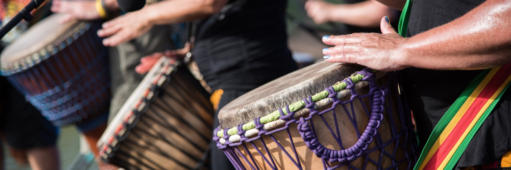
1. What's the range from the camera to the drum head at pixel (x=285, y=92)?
996 mm
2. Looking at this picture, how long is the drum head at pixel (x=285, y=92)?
310 mm
